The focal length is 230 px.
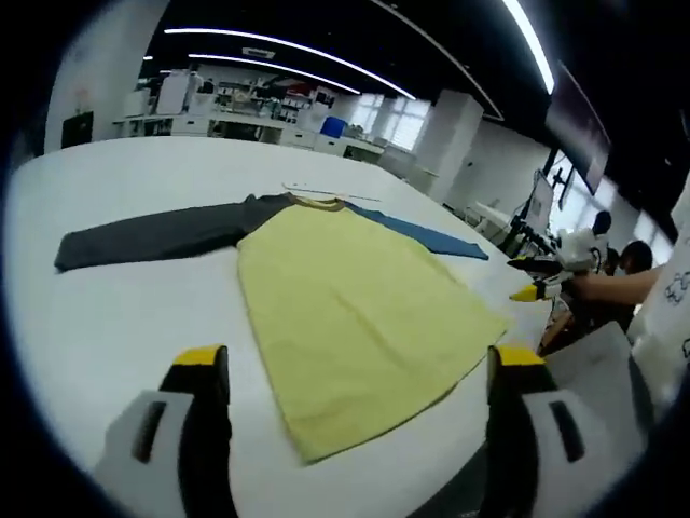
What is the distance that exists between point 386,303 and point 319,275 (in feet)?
0.302

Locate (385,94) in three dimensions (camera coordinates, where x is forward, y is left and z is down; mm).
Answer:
(5507, -913, -4747)

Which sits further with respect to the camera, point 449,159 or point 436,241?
point 449,159

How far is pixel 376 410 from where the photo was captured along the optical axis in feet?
0.516

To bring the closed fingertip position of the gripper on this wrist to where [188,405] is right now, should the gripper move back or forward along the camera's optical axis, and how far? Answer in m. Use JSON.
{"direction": "back", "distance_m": 0.076}

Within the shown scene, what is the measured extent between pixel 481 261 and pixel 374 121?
6.581 m

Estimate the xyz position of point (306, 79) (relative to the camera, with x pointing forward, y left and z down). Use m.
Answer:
(5.164, 1.416, -5.179)

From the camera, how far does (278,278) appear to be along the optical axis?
25.4 centimetres

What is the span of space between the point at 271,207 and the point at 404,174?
2.613m

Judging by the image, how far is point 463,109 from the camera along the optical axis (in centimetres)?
333.4

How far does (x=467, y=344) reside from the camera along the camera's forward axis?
10.23 inches

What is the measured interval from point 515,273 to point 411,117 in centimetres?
583.0

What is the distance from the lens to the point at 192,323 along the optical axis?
0.163m

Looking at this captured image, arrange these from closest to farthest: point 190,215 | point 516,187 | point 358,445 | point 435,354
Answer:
1. point 358,445
2. point 435,354
3. point 190,215
4. point 516,187

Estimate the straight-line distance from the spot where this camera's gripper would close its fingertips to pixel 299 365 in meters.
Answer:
0.079

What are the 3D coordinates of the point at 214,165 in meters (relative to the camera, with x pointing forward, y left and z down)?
(0.497, 0.380, -0.241)

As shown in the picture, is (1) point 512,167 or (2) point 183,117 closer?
(2) point 183,117

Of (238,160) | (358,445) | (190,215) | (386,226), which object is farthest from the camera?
(238,160)

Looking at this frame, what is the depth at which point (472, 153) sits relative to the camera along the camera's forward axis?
14.373 feet

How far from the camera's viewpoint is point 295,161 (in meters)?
0.765

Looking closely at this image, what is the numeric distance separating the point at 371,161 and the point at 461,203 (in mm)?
2711

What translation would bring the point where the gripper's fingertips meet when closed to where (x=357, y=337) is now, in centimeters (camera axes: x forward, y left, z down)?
(9.8, -0.5, 3.3)

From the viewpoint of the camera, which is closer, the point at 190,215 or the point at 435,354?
the point at 435,354

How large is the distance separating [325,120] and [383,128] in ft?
13.273

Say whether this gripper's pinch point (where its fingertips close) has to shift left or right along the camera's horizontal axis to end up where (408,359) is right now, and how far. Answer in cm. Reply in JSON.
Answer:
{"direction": "right", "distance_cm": 5.8}

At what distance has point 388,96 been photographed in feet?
17.835

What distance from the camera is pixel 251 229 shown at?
30.9cm
